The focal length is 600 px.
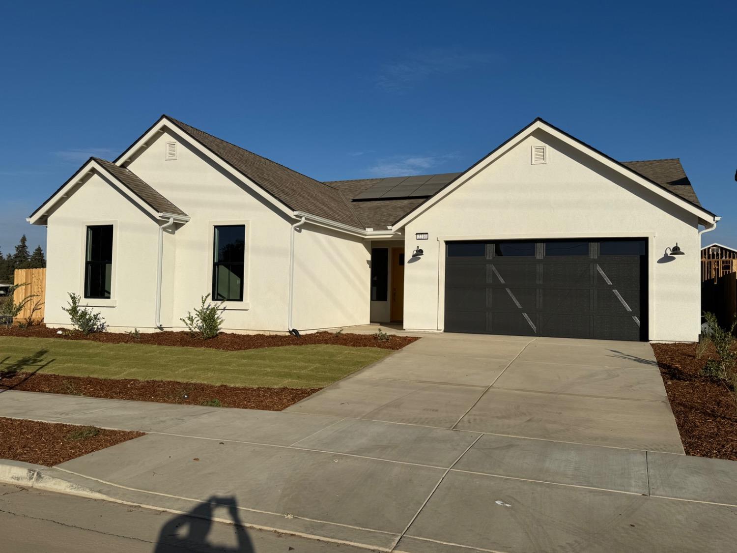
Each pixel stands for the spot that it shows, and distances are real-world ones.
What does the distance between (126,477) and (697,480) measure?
548cm

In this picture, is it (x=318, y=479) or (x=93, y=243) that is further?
(x=93, y=243)

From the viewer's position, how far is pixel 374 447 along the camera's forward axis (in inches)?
268

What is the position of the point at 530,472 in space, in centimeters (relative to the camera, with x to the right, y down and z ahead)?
(160, 193, 596)

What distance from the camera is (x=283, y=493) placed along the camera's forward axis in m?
5.45

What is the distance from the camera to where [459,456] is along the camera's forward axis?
6449mm

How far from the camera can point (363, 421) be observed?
8.00 meters

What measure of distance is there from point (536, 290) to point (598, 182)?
309 centimetres

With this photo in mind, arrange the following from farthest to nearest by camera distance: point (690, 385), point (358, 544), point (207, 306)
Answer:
point (207, 306) > point (690, 385) > point (358, 544)

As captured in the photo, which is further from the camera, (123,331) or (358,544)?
(123,331)

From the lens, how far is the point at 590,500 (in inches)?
207

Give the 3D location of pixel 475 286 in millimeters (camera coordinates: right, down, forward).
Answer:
(2871, 277, 16234)

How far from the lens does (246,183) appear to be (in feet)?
53.3

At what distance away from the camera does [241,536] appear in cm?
470

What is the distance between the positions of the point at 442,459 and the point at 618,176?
10.9 m

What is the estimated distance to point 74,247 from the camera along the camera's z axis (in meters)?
17.3

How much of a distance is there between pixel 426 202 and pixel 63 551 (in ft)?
43.5

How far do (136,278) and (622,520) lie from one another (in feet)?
47.6

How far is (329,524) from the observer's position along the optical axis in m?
4.84

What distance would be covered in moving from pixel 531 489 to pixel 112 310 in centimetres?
1425

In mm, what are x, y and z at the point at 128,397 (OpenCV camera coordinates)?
(-3896, 1974, 9828)

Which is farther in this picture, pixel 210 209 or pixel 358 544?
pixel 210 209

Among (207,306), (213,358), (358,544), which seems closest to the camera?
(358,544)
